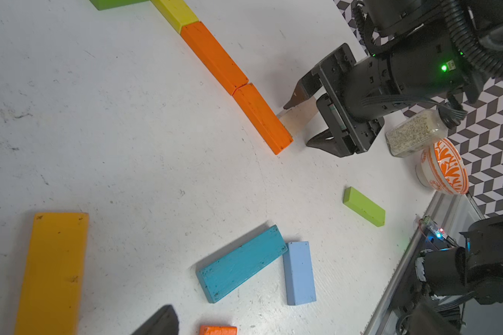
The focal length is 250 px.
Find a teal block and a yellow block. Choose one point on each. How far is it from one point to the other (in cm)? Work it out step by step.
Teal block: at (225, 273), depth ≈ 23.1 cm
Yellow block: at (46, 325), depth ≈ 16.0 cm
Difference across the image ≈ 9.8 cm
Depth difference = 23.1 − 16.0 = 7.1 cm
Total distance = √(difference across the image² + depth difference²) = √(9.8² + 7.1²) = 12.1 cm
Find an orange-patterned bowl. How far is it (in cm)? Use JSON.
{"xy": [447, 184], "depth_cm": 44.4}
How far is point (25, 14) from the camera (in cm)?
22.4
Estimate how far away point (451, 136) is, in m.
0.585
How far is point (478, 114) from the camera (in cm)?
53.8
